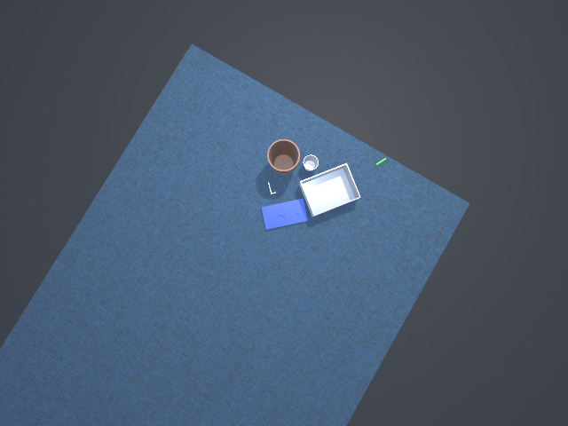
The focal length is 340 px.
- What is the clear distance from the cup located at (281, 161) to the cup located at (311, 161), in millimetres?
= 18
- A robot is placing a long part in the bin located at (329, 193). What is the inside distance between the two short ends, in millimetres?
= 156
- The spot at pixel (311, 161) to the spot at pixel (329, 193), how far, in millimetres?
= 128
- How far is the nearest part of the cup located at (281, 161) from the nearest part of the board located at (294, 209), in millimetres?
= 88
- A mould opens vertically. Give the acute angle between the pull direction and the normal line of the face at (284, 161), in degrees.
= 1
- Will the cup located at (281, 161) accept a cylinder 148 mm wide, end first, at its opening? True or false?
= False
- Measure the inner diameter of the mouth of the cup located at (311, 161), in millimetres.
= 47
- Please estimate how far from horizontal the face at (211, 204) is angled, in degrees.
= 0
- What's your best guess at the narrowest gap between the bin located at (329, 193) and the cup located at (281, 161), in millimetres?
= 39
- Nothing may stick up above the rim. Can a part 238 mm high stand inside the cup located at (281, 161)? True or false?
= False
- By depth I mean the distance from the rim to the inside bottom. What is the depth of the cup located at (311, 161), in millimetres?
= 49
